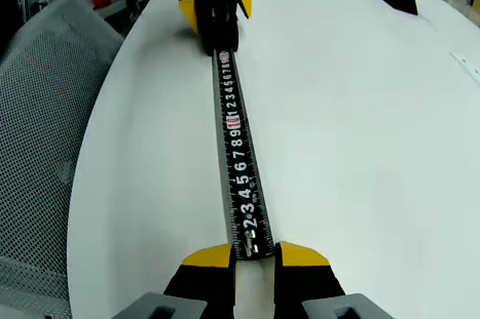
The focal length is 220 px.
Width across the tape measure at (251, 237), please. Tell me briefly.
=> A gripper closing on the tape measure at (251, 237) needs an opening of about 1.0 inches.
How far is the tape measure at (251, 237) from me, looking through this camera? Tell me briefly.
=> The tape measure at (251, 237) appears at a camera distance of 4.8 inches.
